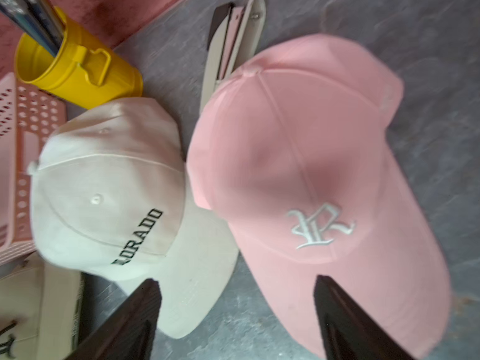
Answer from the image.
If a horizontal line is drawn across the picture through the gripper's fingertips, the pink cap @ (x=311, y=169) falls above it.
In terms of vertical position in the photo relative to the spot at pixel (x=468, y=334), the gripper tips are further up.
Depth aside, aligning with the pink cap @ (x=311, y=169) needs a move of 5.0 cm right and 2.7 cm up.
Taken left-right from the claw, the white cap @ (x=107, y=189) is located 11.8 cm left.
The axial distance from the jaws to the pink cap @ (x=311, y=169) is 6.2 cm.
